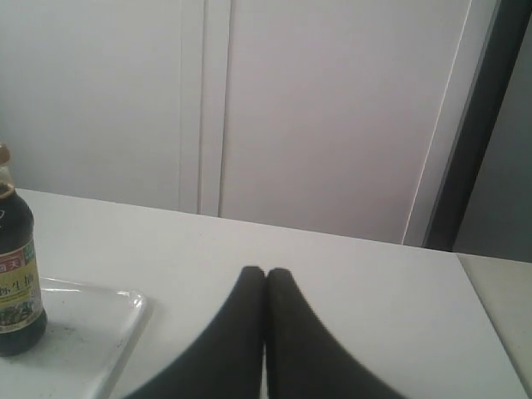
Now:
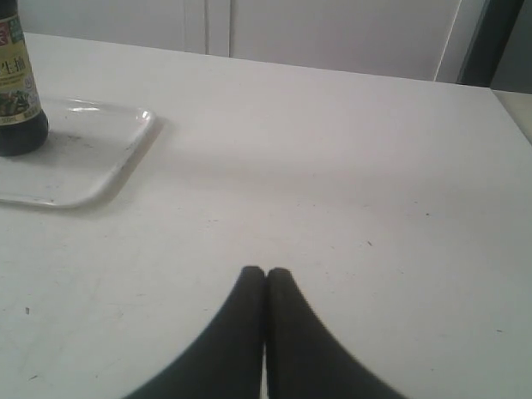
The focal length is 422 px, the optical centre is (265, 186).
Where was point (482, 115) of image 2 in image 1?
[447, 288]
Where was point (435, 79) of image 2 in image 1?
[410, 216]
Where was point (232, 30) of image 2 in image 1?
[223, 168]
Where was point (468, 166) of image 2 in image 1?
[434, 355]
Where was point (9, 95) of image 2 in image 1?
[15, 307]
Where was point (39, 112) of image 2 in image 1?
[41, 313]
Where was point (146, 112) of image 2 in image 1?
[138, 297]
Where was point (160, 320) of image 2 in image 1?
out of view
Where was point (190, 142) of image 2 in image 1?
[177, 331]
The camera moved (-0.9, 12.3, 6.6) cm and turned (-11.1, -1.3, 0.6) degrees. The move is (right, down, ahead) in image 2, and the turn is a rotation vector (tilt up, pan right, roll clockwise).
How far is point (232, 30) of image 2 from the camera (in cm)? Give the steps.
In image 1: (223, 168)
Lens distortion: small
Corrected for the turn = (223, 168) rotated by (11.1, 1.3, -0.6) degrees = (231, 85)
Shift in y = 85 - 30 = 55 px
Pixels from centre = 85 - 186 = -101 px
Depth = (focal length * move down - pixels from centre * move ahead) / shift = (422 * 12.3 - (-101) * 6.6) / 55 = (5190.6 - (-666.6)) / 55 = 5857.2 / 55 = 106.5 cm
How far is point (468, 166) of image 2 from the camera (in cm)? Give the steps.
In image 1: (434, 355)
Lens distortion: small
Corrected for the turn = (434, 355) rotated by (11.1, 1.3, -0.6) degrees = (437, 265)
Shift in y = 265 - 166 = 99 px
Pixels from centre = 265 - 186 = 79 px
Depth = (focal length * move down - pixels from centre * move ahead) / shift = (422 * 12.3 - 79 * 6.6) / 99 = (5190.6 - 521.4) / 99 = 4669.2 / 99 = 47.2 cm
